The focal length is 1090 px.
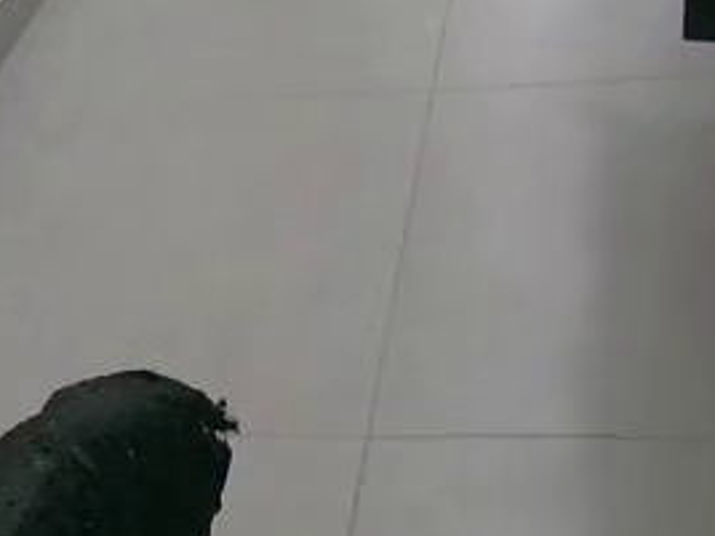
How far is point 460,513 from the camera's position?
0.97m

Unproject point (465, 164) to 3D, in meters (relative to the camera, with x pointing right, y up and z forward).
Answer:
(0.128, 0.122, 1.290)

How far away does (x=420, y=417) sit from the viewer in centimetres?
105.0

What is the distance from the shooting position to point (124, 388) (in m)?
0.10

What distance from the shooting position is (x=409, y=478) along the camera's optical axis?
1.00m

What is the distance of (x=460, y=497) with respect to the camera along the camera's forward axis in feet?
3.21

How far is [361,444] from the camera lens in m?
1.04

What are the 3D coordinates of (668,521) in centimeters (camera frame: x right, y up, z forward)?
(27.0, -22.1, 91.8)

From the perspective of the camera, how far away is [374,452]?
1.03 m

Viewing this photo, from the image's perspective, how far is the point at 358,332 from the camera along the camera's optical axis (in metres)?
1.14

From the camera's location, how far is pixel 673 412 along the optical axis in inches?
38.98
